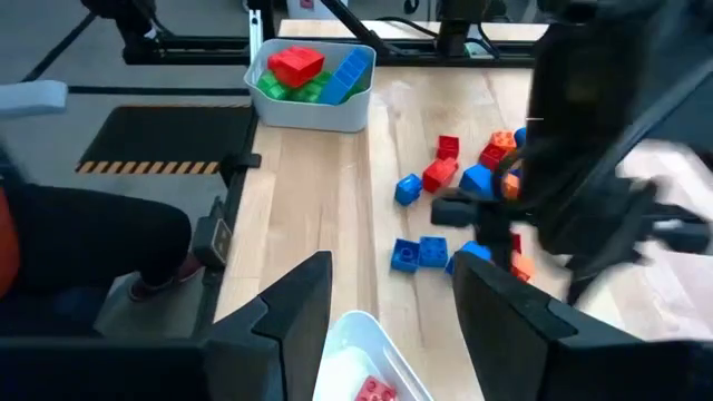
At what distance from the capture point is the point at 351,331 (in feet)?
1.150

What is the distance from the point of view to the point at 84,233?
73.0 cm

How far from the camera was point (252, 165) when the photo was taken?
54.2cm

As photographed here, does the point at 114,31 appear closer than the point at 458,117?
No

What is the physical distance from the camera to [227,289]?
0.426m

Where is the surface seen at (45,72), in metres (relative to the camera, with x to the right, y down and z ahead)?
(-1.921, -0.793, 2.193)

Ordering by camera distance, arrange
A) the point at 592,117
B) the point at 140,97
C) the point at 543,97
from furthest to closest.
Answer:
the point at 140,97 > the point at 543,97 > the point at 592,117

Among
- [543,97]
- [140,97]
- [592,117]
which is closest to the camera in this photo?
[592,117]

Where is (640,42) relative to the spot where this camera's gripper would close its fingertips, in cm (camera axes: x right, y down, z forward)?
(11.2, -8.8, 4.6)

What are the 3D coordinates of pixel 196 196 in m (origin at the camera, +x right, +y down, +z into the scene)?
(-0.697, -0.024, 1.555)

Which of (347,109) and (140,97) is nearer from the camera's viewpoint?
(347,109)

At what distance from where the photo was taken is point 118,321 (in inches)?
44.74

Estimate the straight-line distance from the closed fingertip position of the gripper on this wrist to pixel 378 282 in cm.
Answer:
33.5

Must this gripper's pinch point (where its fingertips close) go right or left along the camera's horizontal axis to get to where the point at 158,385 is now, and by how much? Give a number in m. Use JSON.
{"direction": "left", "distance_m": 0.032}

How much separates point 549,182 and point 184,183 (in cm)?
164.1

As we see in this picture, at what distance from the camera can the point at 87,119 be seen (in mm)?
1871

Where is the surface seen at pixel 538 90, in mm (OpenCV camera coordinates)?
(113, -70, 226)

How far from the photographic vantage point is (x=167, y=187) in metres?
1.584

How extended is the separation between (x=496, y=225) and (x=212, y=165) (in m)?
1.615

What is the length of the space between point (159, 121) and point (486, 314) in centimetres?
211.3

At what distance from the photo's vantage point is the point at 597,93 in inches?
7.01

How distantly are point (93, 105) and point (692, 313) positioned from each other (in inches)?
97.89

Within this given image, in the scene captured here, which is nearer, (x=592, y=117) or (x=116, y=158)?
(x=592, y=117)

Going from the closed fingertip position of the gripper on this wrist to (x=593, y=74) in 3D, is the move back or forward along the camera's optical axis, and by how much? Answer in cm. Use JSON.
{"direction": "forward", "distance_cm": 7.0}

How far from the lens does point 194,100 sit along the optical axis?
1.987 metres

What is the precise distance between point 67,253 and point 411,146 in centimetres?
70.3

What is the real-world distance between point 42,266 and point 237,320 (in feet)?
2.828
